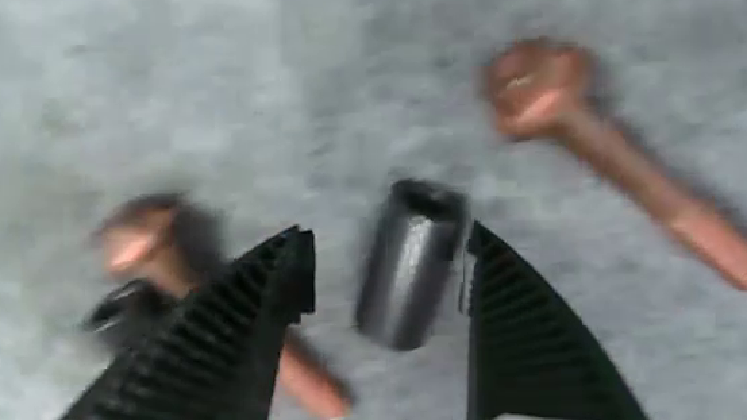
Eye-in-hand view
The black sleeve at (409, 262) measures 1.7 centimetres across.
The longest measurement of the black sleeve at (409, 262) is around 3.6 centimetres.
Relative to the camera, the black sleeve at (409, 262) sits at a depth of 12.2 centimetres.
